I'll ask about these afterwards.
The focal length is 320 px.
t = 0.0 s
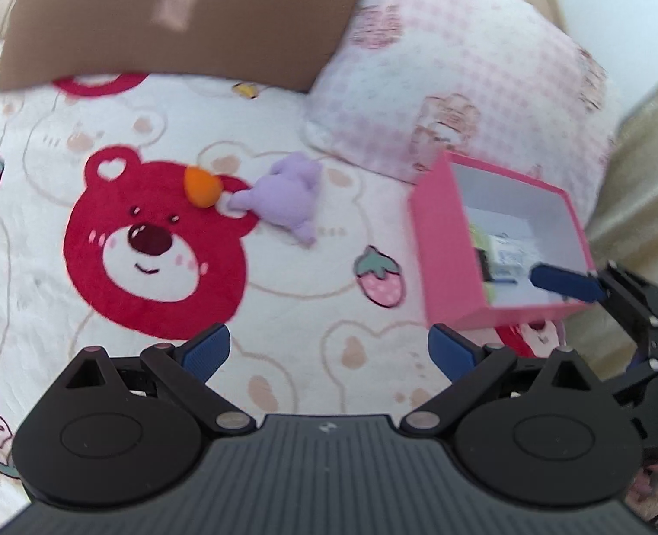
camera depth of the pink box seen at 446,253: 14in
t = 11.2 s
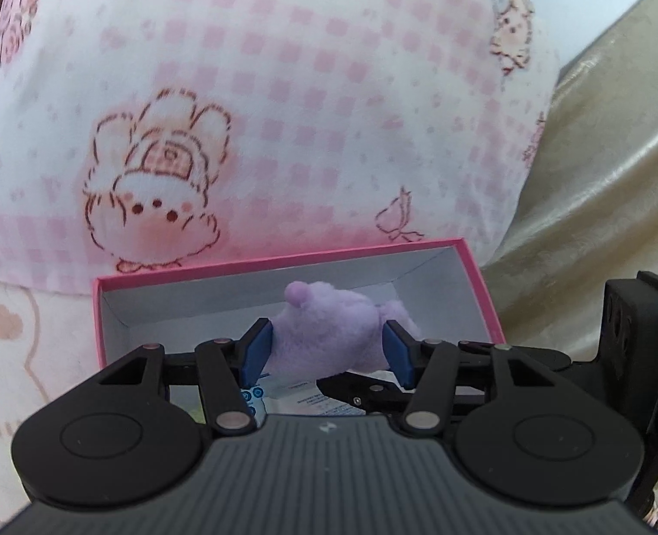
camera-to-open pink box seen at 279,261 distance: 7in
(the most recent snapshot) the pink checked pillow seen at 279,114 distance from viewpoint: 8in
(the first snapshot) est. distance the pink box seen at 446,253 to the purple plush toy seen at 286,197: 8in
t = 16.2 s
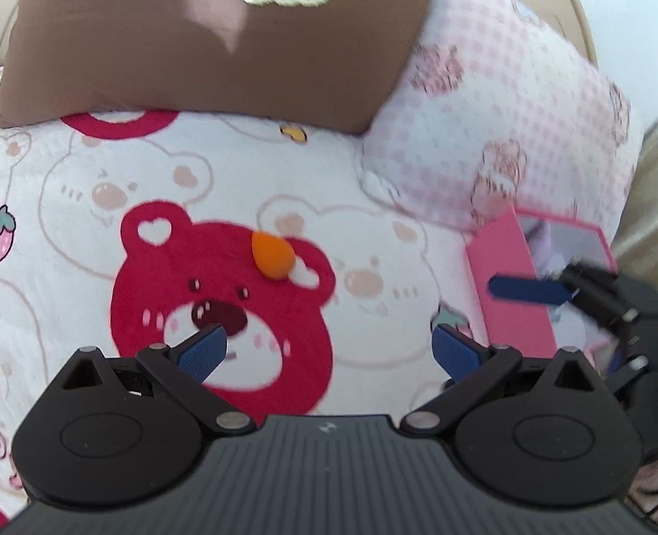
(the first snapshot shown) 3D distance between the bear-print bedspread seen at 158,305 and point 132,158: 8in
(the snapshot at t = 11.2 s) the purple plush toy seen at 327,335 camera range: 5in
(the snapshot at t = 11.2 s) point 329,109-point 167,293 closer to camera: point 167,293
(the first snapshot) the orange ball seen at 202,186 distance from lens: 13in
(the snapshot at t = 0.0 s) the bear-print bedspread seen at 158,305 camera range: 11in
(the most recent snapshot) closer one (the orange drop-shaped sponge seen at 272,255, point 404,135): the orange drop-shaped sponge seen at 272,255
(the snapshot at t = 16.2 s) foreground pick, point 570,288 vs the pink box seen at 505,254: point 570,288
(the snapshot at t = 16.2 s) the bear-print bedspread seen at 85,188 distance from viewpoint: 11in
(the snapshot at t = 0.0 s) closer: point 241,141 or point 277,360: point 277,360
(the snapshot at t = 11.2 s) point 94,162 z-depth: 6in
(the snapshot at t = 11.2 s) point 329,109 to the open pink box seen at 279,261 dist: 5in
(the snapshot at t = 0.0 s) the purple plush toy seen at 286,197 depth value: 14in
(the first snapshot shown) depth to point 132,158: 13in
